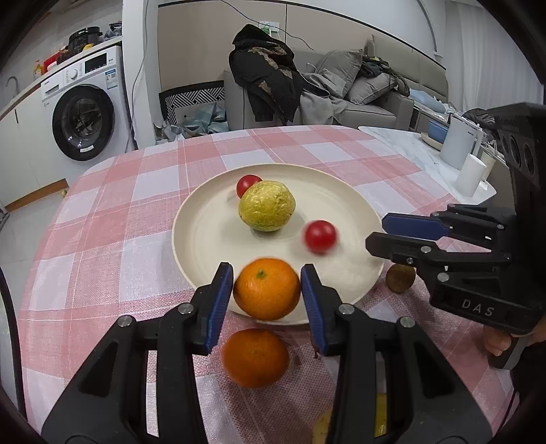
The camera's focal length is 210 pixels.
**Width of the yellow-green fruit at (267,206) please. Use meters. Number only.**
0.044

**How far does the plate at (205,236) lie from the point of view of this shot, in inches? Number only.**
7.6

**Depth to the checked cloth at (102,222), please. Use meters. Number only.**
0.207

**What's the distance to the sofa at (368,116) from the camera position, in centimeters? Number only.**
121.7

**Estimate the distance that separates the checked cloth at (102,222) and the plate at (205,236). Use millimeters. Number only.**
151

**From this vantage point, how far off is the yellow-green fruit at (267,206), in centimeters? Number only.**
17.1

